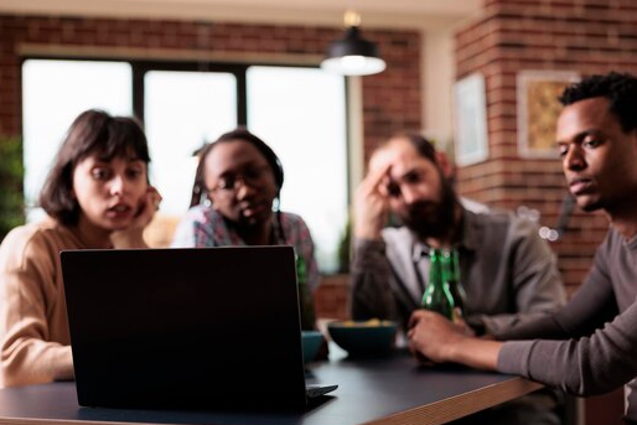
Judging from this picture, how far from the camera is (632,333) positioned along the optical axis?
1.56 meters

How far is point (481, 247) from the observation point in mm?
2526

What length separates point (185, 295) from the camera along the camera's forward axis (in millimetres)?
1244

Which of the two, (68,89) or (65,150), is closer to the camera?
(65,150)

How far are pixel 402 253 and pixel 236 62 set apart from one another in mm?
5250

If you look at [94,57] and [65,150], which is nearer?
[65,150]

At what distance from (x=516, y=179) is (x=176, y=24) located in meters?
2.94

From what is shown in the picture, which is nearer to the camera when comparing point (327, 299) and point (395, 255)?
point (395, 255)

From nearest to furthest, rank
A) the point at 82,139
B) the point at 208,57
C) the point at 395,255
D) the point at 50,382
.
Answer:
1. the point at 50,382
2. the point at 82,139
3. the point at 395,255
4. the point at 208,57

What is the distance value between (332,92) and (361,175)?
736mm

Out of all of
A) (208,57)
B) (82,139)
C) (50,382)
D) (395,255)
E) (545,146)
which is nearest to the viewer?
(50,382)

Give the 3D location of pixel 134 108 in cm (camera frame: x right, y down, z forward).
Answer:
(-141, -80, 741)

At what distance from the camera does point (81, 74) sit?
7.34 m

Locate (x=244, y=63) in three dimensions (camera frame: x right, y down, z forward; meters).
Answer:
(-0.58, -1.17, 7.64)

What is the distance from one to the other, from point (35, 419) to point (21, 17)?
645cm

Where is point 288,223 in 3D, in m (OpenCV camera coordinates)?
(-0.08, 0.03, 2.40)

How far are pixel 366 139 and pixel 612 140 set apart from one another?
5885 mm

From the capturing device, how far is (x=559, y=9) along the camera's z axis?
640 cm

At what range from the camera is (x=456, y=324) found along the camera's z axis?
1.90 metres

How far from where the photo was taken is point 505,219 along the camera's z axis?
102 inches

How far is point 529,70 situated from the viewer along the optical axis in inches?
249

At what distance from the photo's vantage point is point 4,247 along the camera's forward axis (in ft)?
6.07

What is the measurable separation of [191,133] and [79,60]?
997 millimetres
